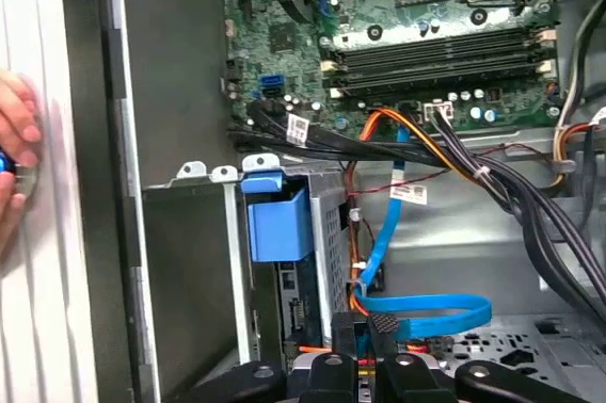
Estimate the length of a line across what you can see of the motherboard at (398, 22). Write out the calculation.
True span ≈ 24.8 cm
Endpoints: (225, 22), (557, 22)
Span in the image = 557 - 225 = 332 px
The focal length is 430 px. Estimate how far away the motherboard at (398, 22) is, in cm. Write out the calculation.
Distance from the camera = focal length * true span / span in the image = 430 * 24.8 / 332 = 32.1 cm
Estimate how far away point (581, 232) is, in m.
0.223
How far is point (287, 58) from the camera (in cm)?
33.4
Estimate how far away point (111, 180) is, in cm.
18.7
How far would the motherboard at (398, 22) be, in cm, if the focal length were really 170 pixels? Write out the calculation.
Distance from the camera = focal length * true span / span in the image = 170 * 24.8 / 332 = 12.7 cm
